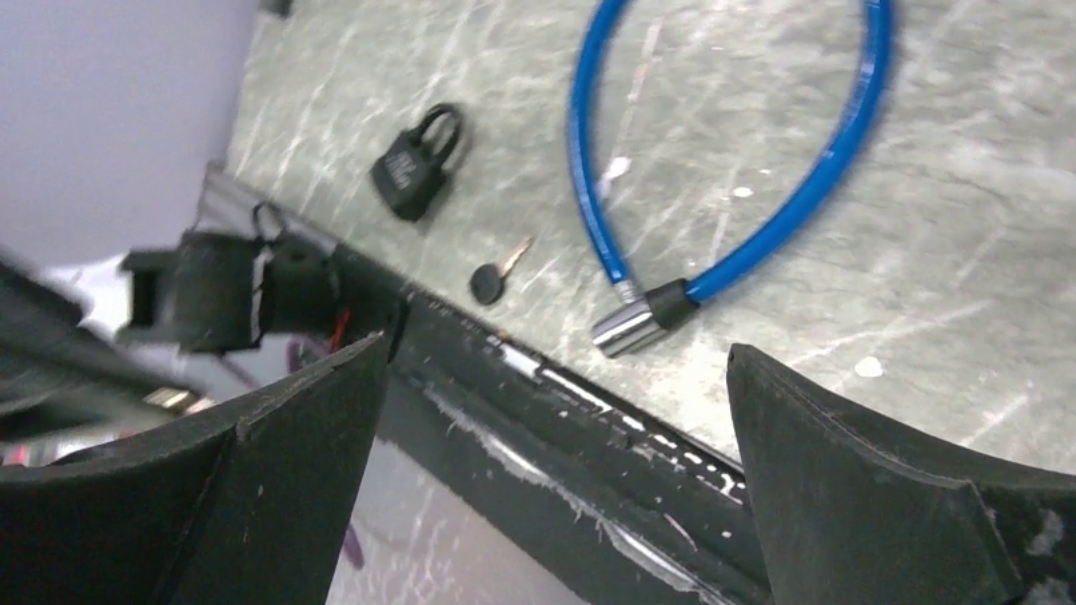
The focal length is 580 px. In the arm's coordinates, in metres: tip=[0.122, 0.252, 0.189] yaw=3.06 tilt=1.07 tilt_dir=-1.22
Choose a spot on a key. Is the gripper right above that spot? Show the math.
Key: at (489, 277)
Where the gripper would land: (781, 334)
Error right in the picture ≈ -0.196 m
Error up in the picture ≈ 0.034 m
Picture right, in the arm's axes = (cos(yaw), sin(yaw)) = (cos(3.06), sin(3.06)) = (-0.997, 0.082)
Picture up, in the arm's axes = (-sin(yaw), cos(yaw)) = (-0.082, -0.997)
Move = error right * picture right + error up * picture up = -0.196 * (-0.997, 0.082) + 0.034 * (-0.082, -0.997) = (0.193, -0.050) m
Target = tip + move = (0.122, 0.252) + (0.193, -0.050) = (0.315, 0.202) m
Distance to move = sqrt(0.193^2 + (-0.050)^2) = 0.199 m
Lined up (within 0.02 m)? 0.199 >= 0.02, so no
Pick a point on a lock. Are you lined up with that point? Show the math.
Lock: at (410, 176)
Where the gripper would land: (781, 334)
Error right in the picture ≈ -0.256 m
Error up in the picture ≈ 0.109 m
Picture right, in the arm's axes = (cos(yaw), sin(yaw)) = (cos(3.06), sin(3.06)) = (-0.997, 0.082)
Picture up, in the arm's axes = (-sin(yaw), cos(yaw)) = (-0.082, -0.997)
Move = error right * picture right + error up * picture up = -0.256 * (-0.997, 0.082) + 0.109 * (-0.082, -0.997) = (0.246, -0.130) m
Target = tip + move = (0.122, 0.252) + (0.246, -0.130) = (0.368, 0.122) m
Distance to move = sqrt(0.246^2 + (-0.130)^2) = 0.278 m
Lined up (within 0.02 m)? 0.278 >= 0.02, so no
